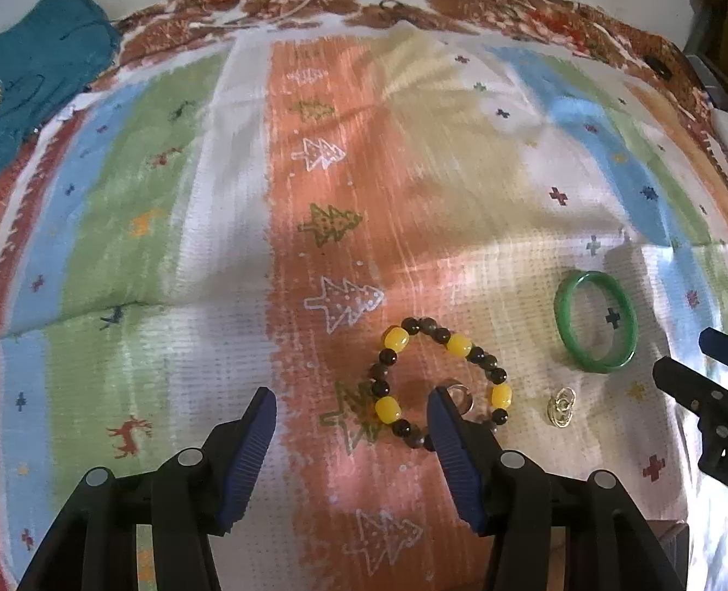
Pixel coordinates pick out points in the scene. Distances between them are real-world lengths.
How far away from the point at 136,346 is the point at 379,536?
17.3 cm

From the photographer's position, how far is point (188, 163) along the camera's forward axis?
24.2cm

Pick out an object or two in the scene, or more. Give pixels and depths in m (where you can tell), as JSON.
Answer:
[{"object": "bangle", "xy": [566, 312]}, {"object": "striped cloth", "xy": [171, 335], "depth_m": 0.169}, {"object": "silver ring", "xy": [462, 392]}, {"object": "teal knitted cloth", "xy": [39, 63]}]

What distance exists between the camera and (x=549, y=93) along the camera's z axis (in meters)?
0.32

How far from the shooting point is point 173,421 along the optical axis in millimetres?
153

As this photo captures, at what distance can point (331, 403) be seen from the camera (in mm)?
167

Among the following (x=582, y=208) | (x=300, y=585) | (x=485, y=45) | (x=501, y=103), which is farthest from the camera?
(x=485, y=45)

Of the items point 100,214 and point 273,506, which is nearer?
point 273,506

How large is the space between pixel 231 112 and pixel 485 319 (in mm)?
288

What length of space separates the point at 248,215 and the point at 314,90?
0.547 feet

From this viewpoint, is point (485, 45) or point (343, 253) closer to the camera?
point (343, 253)

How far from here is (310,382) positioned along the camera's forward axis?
0.559 ft

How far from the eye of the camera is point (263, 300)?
7.04 inches

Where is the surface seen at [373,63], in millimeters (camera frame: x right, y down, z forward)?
(14, -268, 318)

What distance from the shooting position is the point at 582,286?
0.20 meters

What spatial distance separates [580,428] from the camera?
0.16 m

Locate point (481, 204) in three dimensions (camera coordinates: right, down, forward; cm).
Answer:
(8.5, -6.6, 22.5)

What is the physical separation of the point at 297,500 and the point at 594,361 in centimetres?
19.9
